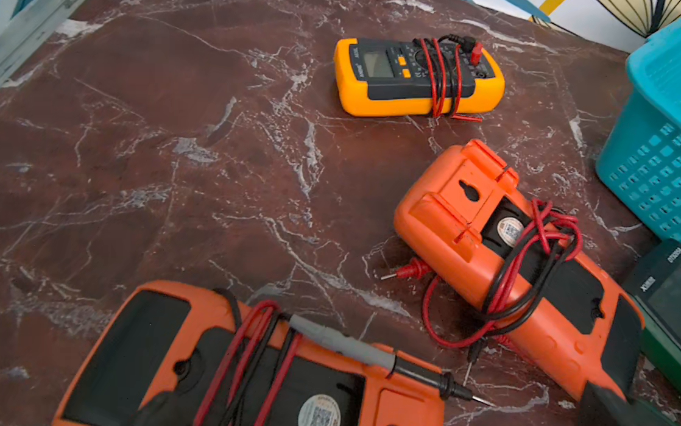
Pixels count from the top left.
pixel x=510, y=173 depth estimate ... 263 mm
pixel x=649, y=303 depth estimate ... 270 mm
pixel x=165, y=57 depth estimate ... 346 mm
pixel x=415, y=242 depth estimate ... 251 mm
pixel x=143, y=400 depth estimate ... 191 mm
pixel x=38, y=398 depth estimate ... 229 mm
